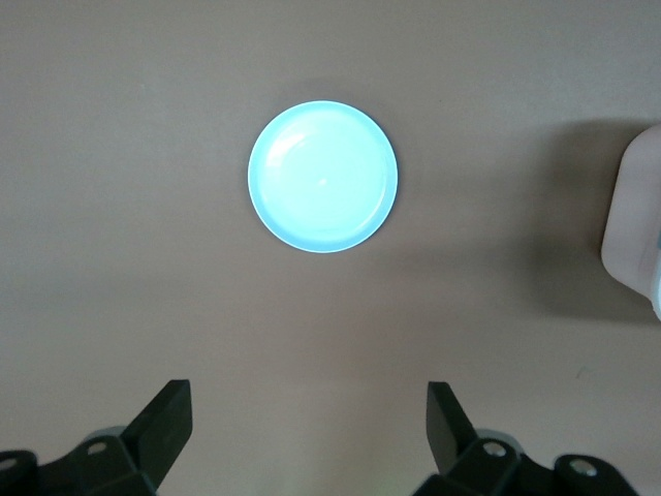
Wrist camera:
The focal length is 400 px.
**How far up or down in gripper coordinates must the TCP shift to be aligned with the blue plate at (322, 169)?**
13.5 centimetres up

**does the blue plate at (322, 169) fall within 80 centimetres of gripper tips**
yes

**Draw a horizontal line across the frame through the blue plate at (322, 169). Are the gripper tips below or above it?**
below

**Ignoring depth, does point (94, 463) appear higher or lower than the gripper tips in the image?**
lower

